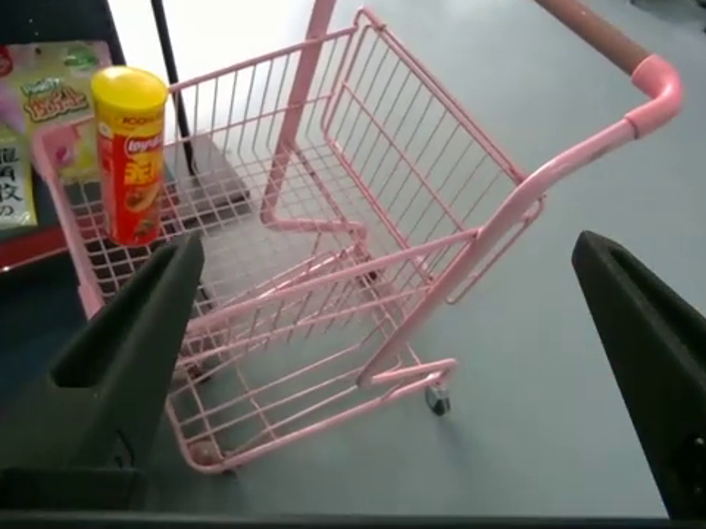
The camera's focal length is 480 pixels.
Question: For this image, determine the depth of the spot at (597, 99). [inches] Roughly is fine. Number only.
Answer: 82

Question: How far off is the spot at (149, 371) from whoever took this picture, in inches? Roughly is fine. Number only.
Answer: 4

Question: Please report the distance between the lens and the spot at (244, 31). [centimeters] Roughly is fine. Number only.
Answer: 196

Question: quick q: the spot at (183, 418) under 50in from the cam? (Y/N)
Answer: Y.

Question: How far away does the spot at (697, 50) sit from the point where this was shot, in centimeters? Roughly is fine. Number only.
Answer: 234

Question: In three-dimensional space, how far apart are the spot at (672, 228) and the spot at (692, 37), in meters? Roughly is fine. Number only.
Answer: 1.33

